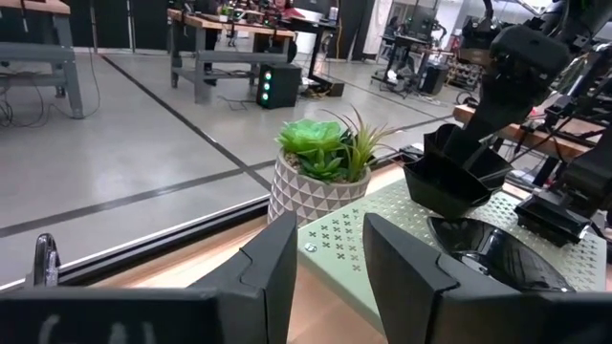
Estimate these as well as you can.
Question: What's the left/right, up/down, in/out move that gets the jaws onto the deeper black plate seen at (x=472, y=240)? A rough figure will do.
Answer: 5 inches right, 3 inches down, 5 inches forward

